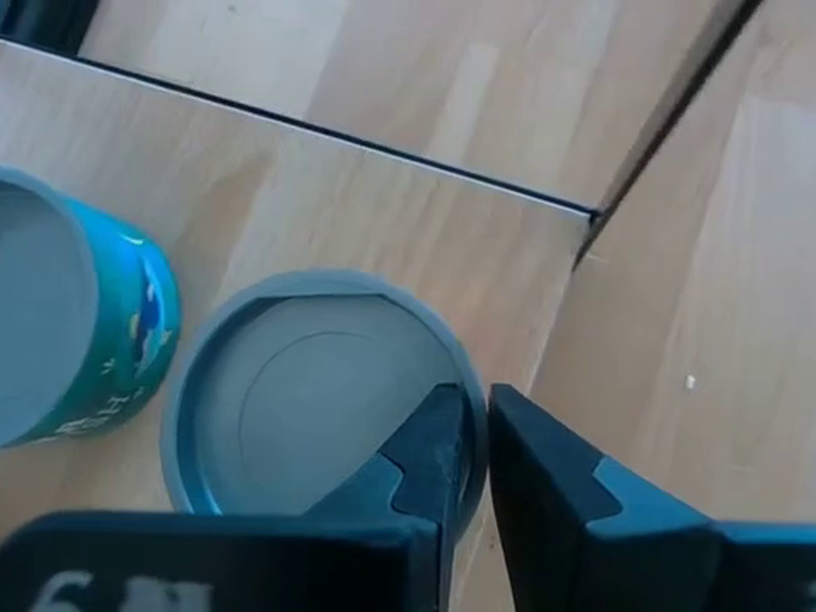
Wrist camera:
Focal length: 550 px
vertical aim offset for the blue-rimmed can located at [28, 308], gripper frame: Up: 13 mm.
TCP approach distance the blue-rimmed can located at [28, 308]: 21 mm.
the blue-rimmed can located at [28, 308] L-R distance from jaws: Left: 100 mm.
